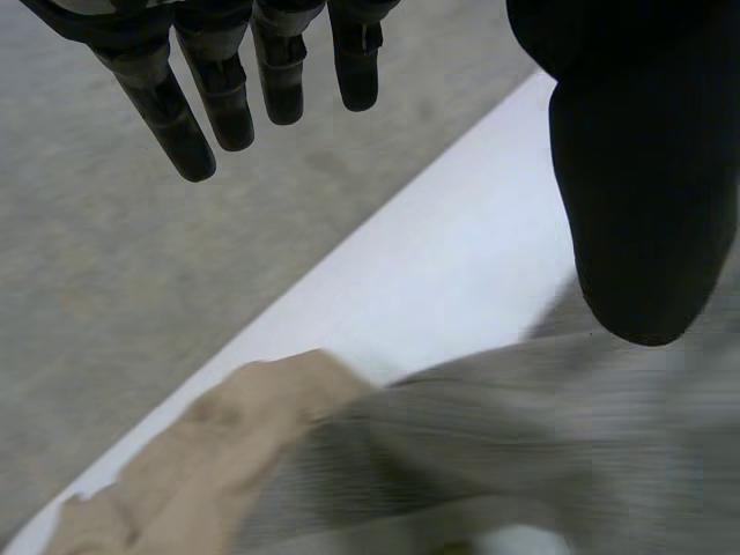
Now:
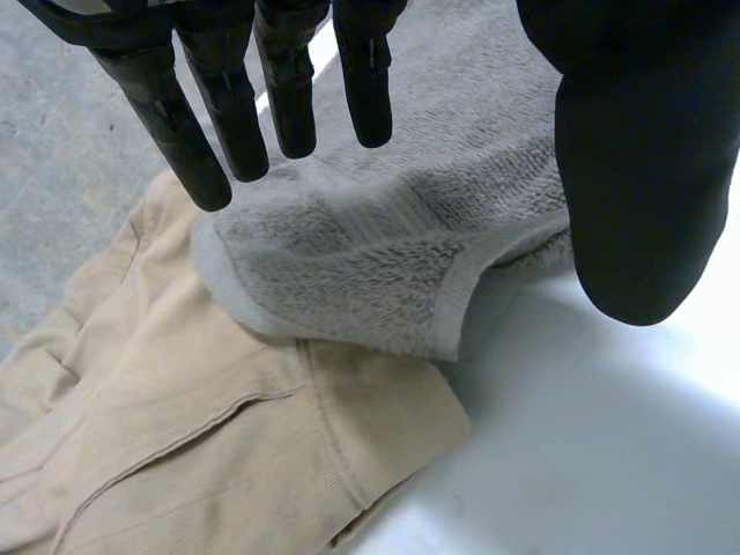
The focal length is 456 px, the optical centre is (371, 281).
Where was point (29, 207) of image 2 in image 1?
[90, 351]
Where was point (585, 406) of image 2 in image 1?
out of view
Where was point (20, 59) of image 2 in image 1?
[118, 218]
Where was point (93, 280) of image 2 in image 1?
[148, 467]
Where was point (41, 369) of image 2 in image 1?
out of view
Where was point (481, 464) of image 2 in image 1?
out of view
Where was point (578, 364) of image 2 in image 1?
out of view
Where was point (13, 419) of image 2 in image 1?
out of view
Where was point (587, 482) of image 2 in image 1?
out of view
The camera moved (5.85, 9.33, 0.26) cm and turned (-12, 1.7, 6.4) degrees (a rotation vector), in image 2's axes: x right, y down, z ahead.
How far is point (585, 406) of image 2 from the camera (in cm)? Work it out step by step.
In image 1: out of view, so can't triangulate
Depth ≈ 15.2 cm
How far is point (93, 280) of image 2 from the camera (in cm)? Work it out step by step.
In image 1: (148, 467)
Lens distortion: small
Corrected for the turn = (148, 467) rotated by (12, -1.7, -6.4) degrees = (162, 388)
Shift in y = 388 - 280 = 108 px
Pixels from centre = 388 - 281 = 107 px
Depth = (focal length * move down - pixels from centre * move ahead) / shift = (456 * 9.33 - 107 * 0.26) / 108 = (4254.48 - 27.82) / 108 = 4226.66 / 108 = 39.1 cm
